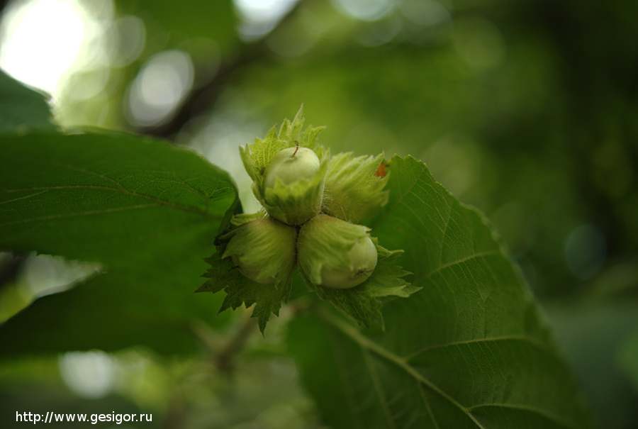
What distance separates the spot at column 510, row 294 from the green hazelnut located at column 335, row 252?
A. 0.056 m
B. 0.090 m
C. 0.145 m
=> A
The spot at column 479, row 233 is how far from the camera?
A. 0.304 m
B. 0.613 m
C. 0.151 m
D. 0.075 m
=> C
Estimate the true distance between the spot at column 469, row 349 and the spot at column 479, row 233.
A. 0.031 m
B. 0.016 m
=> A
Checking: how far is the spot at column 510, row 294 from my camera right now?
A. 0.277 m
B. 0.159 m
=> B
